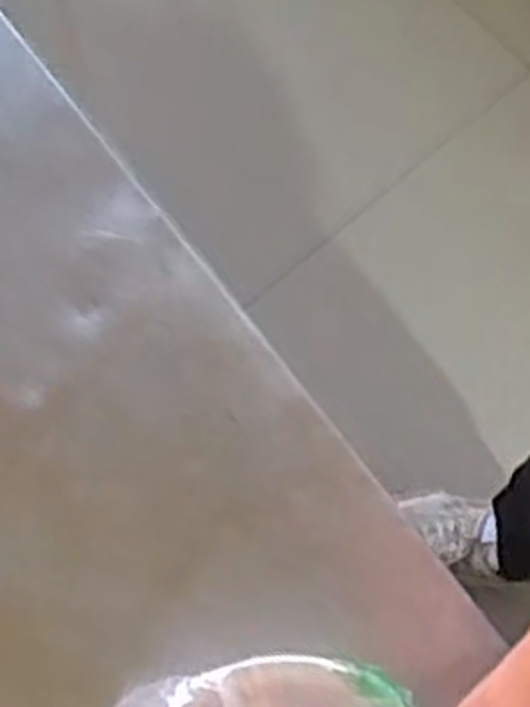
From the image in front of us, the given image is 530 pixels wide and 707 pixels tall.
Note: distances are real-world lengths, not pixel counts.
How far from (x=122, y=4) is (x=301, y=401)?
1040 millimetres

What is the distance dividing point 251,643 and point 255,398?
0.130m

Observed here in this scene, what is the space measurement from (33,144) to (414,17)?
0.990m

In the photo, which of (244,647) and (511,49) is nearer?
(244,647)

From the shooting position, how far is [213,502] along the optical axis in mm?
610

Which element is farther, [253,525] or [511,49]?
[511,49]

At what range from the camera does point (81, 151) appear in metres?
0.638

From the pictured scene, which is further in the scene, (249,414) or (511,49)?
(511,49)

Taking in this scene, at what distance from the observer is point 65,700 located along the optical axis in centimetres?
59.3

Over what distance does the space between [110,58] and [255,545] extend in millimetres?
1088

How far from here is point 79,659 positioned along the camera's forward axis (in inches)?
23.47

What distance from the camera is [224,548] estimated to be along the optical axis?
608 millimetres

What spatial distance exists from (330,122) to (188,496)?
1.062 metres

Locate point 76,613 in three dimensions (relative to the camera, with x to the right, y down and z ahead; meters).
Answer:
(-0.104, 0.139, 0.598)

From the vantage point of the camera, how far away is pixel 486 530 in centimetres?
121.3

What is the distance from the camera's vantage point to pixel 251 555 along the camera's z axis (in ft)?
1.993

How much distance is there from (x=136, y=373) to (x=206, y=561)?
0.110 meters

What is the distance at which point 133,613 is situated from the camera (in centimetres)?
60.1

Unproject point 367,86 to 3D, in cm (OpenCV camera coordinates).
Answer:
(15.4, -39.3, 153.8)

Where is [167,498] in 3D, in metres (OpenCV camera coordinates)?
(-0.056, 0.080, 0.610)

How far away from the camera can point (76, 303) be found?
620 millimetres
